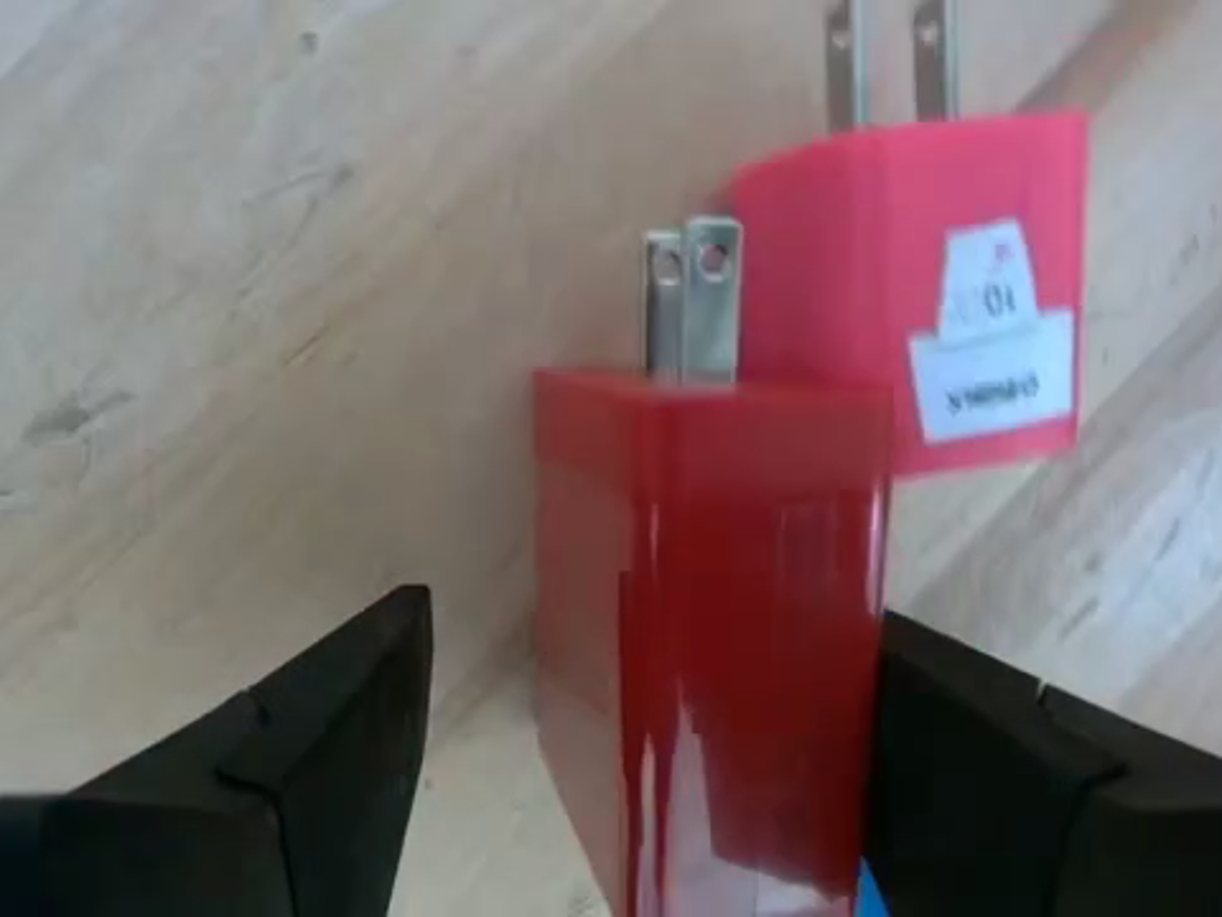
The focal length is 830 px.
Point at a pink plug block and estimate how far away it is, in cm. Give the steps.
Pixel: (935, 281)
Edges: (905, 125), (925, 476)
Size in the image = √((925 − 905)² + (476 − 125)²) = 352 px
Physical size ≈ 3.8 cm
Distance from the camera = focal length × physical size / size in the image = 830 × 3.8 / 352 = 9.0 cm
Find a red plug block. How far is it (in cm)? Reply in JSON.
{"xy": [716, 587], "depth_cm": 7.7}
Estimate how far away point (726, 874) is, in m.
0.082
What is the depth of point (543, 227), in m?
0.114
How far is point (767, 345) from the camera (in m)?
0.100
